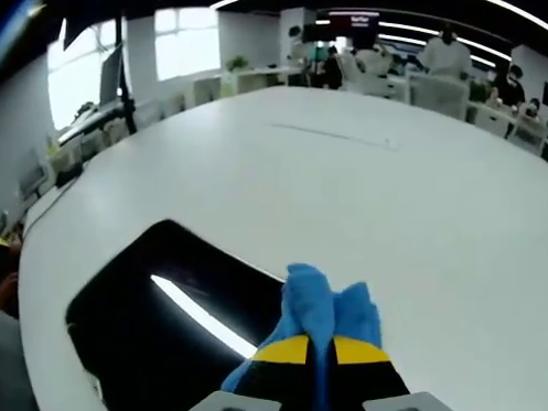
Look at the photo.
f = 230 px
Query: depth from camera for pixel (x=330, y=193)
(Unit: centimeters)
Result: 24.9
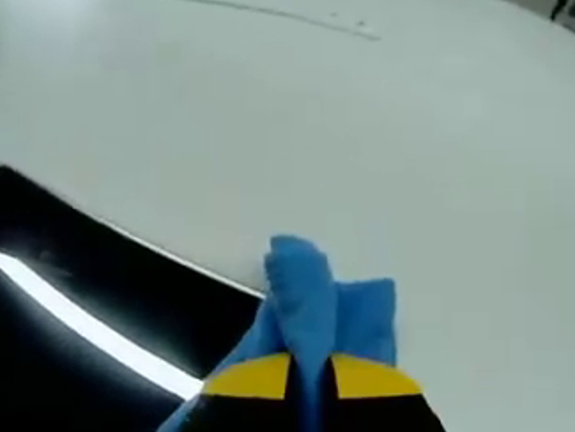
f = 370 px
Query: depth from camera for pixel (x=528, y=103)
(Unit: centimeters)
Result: 30.9
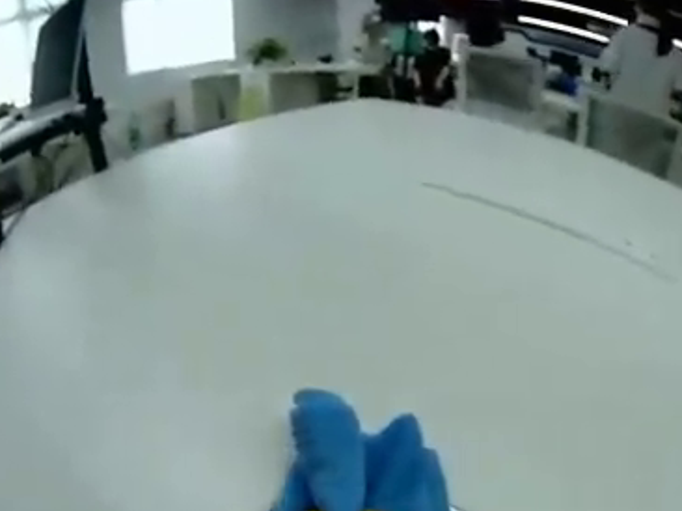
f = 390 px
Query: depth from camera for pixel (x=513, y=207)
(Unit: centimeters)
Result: 37.5
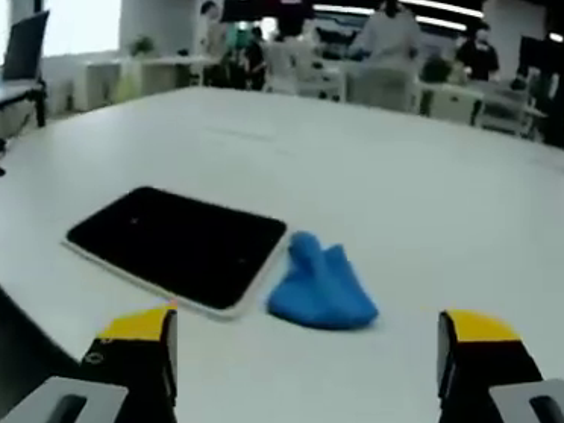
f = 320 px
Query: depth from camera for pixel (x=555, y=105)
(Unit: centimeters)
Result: 101.4
